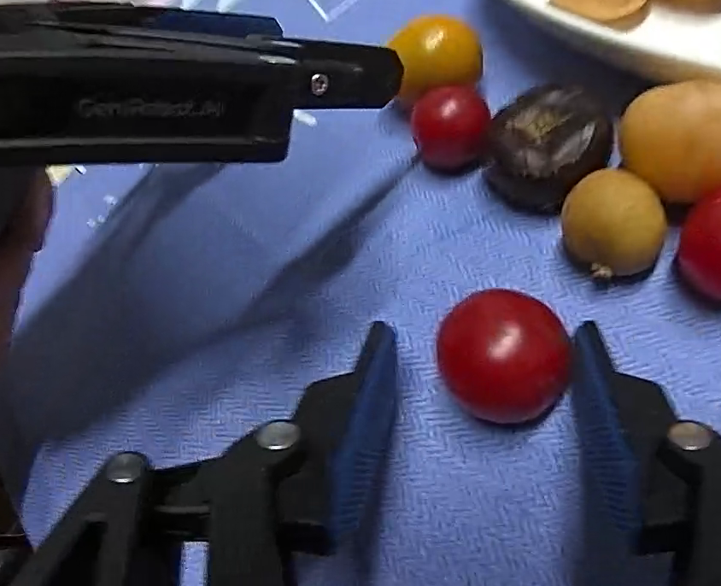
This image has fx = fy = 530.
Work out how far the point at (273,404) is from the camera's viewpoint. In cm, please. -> ~15.6 cm.
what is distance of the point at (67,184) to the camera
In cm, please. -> ~28.5 cm.
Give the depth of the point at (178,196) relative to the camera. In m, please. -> ~0.227 m.
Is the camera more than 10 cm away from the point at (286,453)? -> No.
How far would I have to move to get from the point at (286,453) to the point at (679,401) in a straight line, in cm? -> ~9.4 cm.
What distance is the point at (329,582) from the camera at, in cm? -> ~12.3 cm.
